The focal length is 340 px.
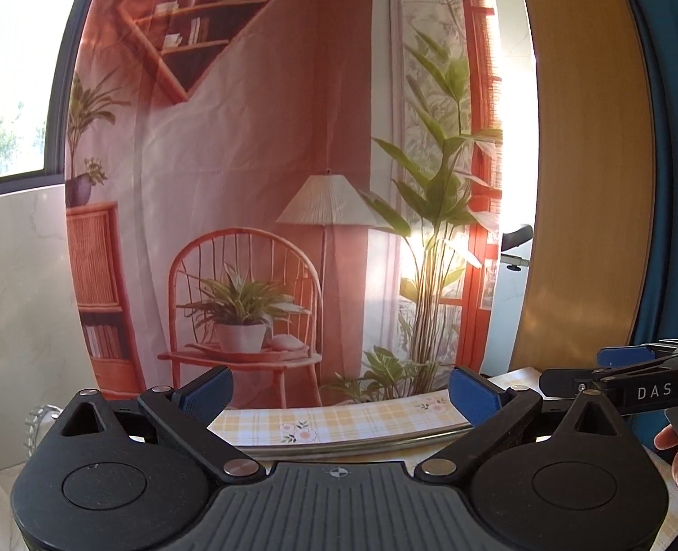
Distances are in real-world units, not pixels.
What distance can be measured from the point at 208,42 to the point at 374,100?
1.499 feet

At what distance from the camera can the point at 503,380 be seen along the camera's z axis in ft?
2.30

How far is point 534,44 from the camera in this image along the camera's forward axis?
59.3 cm

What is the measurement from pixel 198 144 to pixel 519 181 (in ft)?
2.94

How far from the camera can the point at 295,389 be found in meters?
0.91

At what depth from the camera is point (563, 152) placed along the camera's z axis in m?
0.63

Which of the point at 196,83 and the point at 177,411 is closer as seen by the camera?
the point at 177,411

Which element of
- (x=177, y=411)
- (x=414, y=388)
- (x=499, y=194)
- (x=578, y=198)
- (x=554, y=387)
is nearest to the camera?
(x=177, y=411)

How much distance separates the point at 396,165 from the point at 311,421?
0.61 meters

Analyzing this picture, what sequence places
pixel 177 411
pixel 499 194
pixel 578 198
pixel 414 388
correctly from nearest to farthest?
pixel 177 411
pixel 578 198
pixel 499 194
pixel 414 388

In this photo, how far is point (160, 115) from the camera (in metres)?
0.69

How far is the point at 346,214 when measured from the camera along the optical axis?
31.89 inches

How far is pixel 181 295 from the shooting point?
0.81 metres

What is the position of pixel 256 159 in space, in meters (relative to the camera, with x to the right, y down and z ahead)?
(-0.196, -0.277, 0.751)

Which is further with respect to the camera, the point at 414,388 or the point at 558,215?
the point at 414,388

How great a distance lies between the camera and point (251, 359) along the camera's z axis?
87.8 cm

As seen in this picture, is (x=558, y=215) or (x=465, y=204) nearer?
(x=558, y=215)

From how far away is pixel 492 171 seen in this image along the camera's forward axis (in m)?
0.82

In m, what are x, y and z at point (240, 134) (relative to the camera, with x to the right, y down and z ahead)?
(-0.235, -0.338, 0.732)

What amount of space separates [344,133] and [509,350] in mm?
831

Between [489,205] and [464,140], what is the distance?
0.19 metres

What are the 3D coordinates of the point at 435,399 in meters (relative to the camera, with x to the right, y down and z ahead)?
(0.202, 0.257, 0.648)

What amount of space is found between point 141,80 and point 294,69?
0.41m
